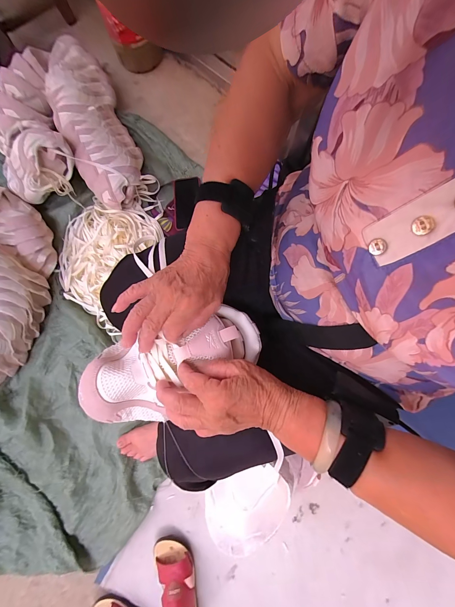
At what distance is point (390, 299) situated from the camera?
199mm

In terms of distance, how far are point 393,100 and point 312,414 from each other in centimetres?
24.7

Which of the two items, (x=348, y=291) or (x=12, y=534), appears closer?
(x=348, y=291)

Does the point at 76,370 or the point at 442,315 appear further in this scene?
the point at 76,370

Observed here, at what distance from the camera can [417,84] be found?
0.517ft

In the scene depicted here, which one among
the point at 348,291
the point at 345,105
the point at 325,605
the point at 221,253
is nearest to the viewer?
the point at 345,105

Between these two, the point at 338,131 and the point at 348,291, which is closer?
the point at 338,131

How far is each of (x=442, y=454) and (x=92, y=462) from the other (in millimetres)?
769

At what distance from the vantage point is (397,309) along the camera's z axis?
0.197 m

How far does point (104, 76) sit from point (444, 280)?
3.682ft

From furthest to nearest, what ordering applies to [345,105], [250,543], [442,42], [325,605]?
1. [325,605]
2. [250,543]
3. [345,105]
4. [442,42]

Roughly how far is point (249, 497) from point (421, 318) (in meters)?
0.473

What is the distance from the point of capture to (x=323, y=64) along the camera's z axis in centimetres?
21.7

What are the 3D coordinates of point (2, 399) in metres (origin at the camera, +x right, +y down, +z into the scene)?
(-0.594, 0.253, 0.684)

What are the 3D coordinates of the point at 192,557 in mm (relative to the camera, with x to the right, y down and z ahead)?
(-86, 626, 638)

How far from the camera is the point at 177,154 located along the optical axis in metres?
0.850

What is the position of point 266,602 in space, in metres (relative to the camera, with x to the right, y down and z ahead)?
(0.094, 0.728, 0.630)

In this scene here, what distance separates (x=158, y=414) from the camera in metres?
0.323

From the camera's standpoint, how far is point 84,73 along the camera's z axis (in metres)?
0.770

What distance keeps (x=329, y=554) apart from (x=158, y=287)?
0.830 m

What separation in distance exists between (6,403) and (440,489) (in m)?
0.898

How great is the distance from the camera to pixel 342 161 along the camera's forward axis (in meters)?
0.204

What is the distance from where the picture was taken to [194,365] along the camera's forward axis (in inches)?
11.75
